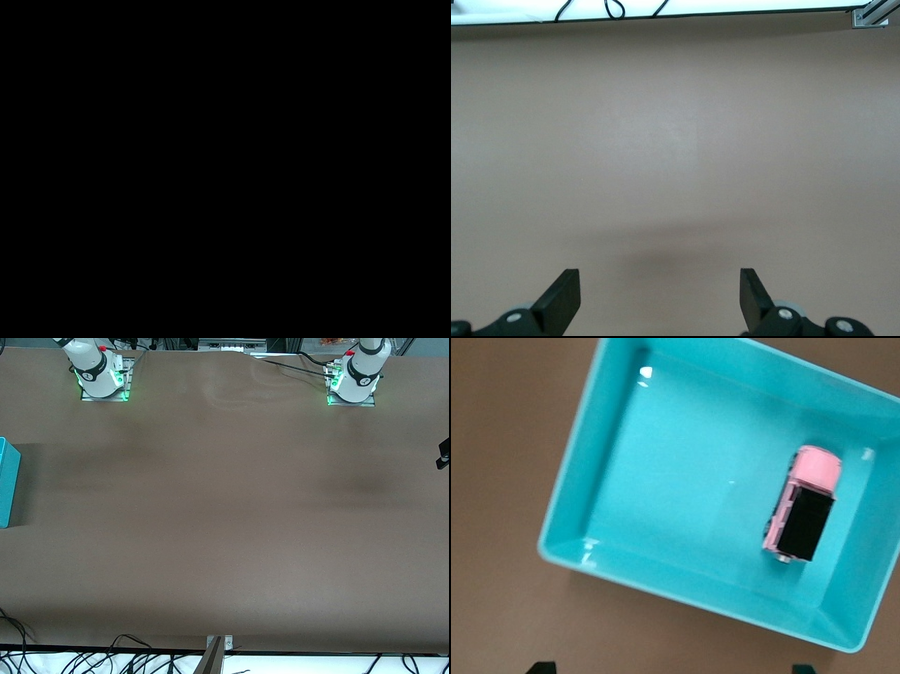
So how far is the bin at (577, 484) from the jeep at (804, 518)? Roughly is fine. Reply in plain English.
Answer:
I'd say 236 mm.
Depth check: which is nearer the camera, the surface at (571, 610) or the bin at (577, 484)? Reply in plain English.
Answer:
The bin at (577, 484) is closest.
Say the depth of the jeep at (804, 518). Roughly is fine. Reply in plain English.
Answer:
The jeep at (804, 518) sits about 413 mm away.
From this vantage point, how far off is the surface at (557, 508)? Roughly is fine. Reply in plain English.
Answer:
Looks like 372 mm.
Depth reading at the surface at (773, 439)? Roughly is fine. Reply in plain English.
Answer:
It's 460 mm away.
